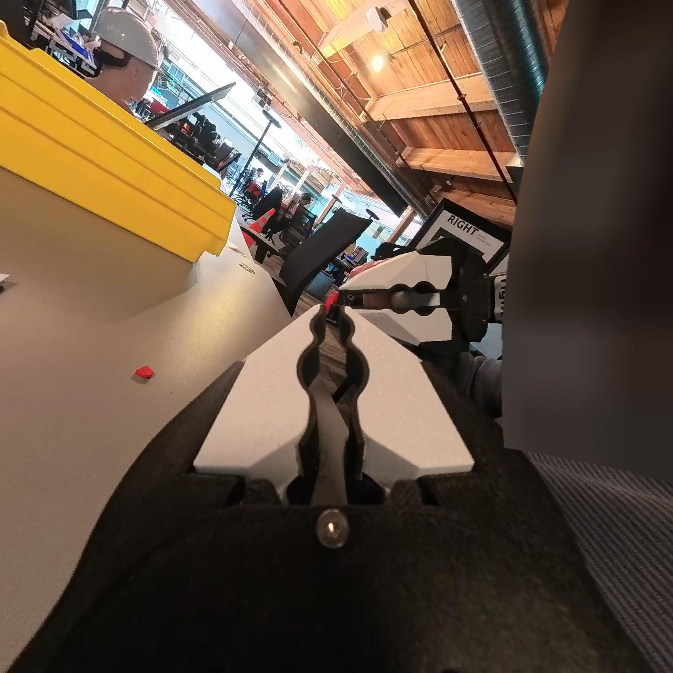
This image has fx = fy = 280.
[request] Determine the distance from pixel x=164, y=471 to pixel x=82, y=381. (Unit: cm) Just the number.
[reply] 13.0
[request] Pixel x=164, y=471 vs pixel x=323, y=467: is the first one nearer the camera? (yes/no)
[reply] Yes
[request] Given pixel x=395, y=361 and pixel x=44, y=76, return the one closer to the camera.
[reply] pixel x=395, y=361
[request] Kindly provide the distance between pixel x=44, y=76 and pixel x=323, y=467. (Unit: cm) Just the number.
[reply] 40.9
